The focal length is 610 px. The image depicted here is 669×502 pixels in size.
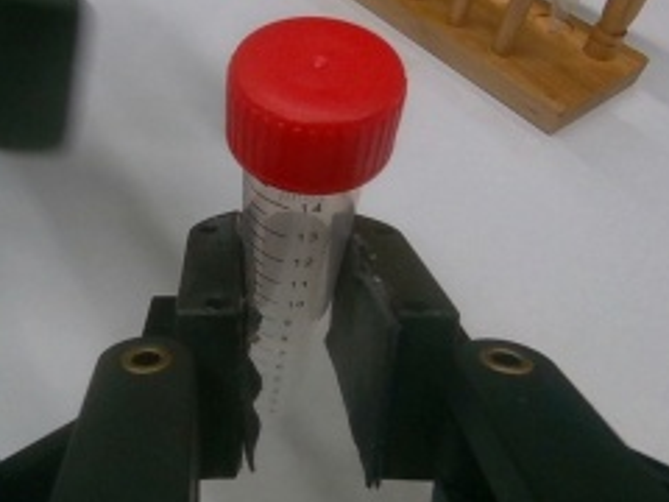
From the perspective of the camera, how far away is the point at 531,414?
0.219 feet

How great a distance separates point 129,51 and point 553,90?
8.19 inches

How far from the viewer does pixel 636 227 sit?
27.2cm

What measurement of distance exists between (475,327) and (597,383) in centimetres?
4.3

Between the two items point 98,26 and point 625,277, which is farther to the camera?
point 98,26

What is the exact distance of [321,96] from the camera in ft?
0.211

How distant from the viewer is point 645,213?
277 mm

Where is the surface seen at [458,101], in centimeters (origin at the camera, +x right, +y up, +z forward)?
(5.9, 7.3, 30.7)

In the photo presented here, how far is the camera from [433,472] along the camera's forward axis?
8.7 centimetres

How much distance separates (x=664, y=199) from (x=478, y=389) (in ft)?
0.818

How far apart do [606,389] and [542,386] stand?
171 mm

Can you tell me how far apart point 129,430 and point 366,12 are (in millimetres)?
329

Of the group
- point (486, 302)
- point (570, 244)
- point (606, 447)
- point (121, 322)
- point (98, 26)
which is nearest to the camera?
point (606, 447)

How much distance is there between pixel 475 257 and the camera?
25.2cm

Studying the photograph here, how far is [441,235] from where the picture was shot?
0.839 ft

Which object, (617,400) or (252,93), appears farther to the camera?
(617,400)

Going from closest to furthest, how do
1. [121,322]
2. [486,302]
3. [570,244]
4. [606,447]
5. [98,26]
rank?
[606,447], [121,322], [486,302], [570,244], [98,26]

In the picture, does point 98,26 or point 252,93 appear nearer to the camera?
point 252,93

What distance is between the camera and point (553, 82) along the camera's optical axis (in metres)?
0.300

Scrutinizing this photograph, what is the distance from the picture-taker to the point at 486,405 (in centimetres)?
6.8

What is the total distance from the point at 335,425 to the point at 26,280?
0.127 m

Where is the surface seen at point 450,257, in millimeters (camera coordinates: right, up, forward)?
(44, -3, 250)

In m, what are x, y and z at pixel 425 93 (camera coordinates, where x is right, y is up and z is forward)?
(0.043, 0.078, 0.308)
